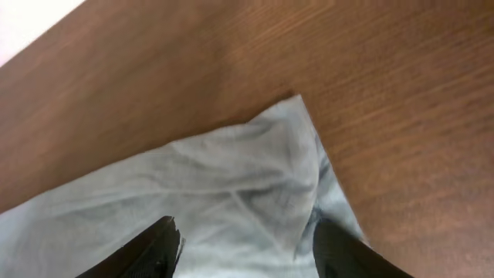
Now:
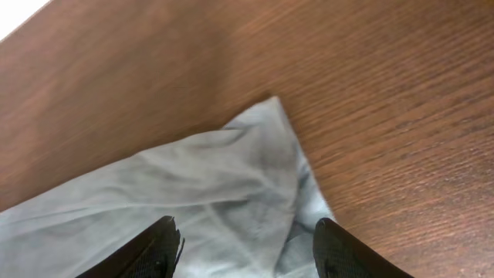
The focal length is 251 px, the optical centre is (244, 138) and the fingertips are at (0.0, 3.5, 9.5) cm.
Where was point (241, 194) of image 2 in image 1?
[265, 183]
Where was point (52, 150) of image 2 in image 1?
[88, 139]
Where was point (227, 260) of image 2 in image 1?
[251, 243]
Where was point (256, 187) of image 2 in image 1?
[280, 177]
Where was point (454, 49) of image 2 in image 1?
[468, 54]
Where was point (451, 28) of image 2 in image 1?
[466, 36]
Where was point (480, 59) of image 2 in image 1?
[492, 64]
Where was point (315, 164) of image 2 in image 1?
[334, 157]
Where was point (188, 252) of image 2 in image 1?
[213, 236]
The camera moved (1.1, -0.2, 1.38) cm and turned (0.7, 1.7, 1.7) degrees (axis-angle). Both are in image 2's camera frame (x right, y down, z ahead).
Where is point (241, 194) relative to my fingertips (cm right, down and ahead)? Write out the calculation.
Match in image 1: (265, 183)
Lens distortion: small
Without the rotation = (265, 183) rotated by (-0.7, -1.7, -1.7) degrees = (259, 186)
Parallax in x = 259 − 241 = 18 px
Pixels from centre = 259 − 244 = 15 px
Depth = (focal length × move right − pixels from centre × move ahead) ÷ parallax = (251 × 1.1 − 15 × 1.38) ÷ 18 = (276.1 − 20.7) ÷ 18 = 255.4 ÷ 18 = 14.2 cm
Right of the camera = (x − centre x) × depth ÷ focal length = (241 − 244) × 14.2 ÷ 251 = -0.2 cm
Down from the camera = (y − centre y) × depth ÷ focal length = (194 − 138) × 14.2 ÷ 251 = 3.2 cm
From the fingertips = (right, down, depth) − fingertips = (-0.2, 3.2, 14.2) − (0.0, 3.5, 9.5) = (-0.2, -0.3, 4.7) cm
Between the fingers? no
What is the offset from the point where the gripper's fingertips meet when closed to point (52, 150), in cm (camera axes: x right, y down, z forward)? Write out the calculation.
Match in image 1: (88, 139)
Lens distortion: small
Without the rotation = (88, 139) rotated by (-0.7, -1.7, -1.7) degrees = (78, 147)
Parallax in x = 78 − 52 = 26 px
Pixels from centre = 78 − 244 = -166 px
Depth = (focal length × move right − pixels from centre × move ahead) ÷ parallax = (251 × 1.1 − (-166) × 1.38) ÷ 26 = (276.1 − (-229.08)) ÷ 26 = 505.18 ÷ 26 = 19.4 cm
Right of the camera ≈ -15.0 cm
Down from the camera ≈ 1.0 cm
From the fingertips = (right, down, depth) − fingertips = (-15.0, 1.0, 19.4) − (0.0, 3.5, 9.5) = (-15.0, -2.5, 9.9) cm
Between the fingers? no
